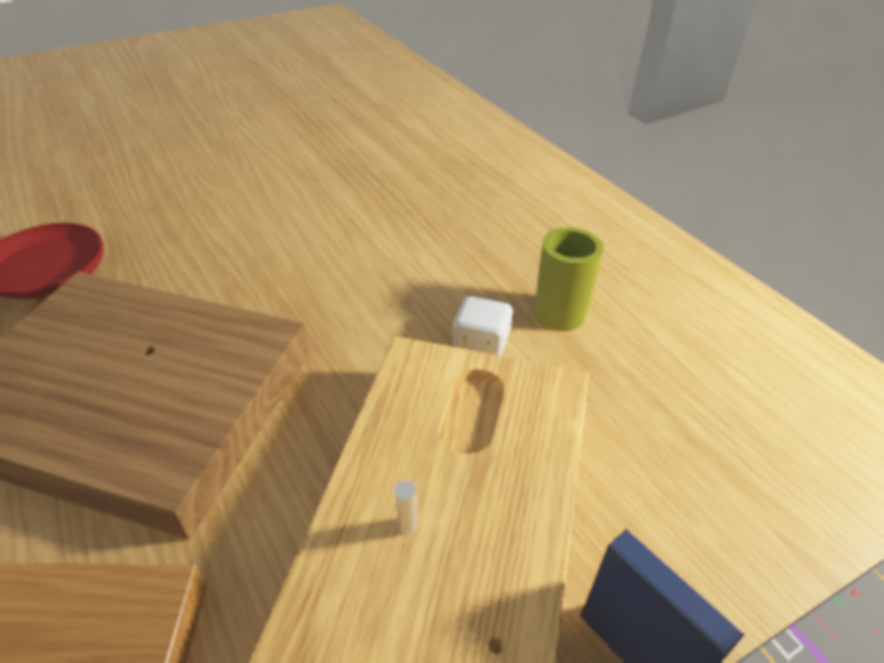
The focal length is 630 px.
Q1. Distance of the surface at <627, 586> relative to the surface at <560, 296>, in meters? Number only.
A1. 0.172

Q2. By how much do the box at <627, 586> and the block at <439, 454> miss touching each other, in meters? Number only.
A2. 0.009

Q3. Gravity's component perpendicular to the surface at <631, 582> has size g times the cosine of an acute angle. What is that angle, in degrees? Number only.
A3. 90

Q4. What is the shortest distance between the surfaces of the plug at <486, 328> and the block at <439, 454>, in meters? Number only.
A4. 0.006

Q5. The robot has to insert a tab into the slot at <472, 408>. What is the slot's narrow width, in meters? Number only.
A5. 0.024

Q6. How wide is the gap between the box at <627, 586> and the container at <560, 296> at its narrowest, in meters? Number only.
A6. 0.155

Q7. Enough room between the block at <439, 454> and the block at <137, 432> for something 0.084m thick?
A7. no

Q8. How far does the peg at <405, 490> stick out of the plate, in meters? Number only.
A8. 0.025

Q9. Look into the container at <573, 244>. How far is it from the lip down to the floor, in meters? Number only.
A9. 0.043

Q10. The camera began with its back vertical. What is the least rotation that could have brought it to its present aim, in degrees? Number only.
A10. 44

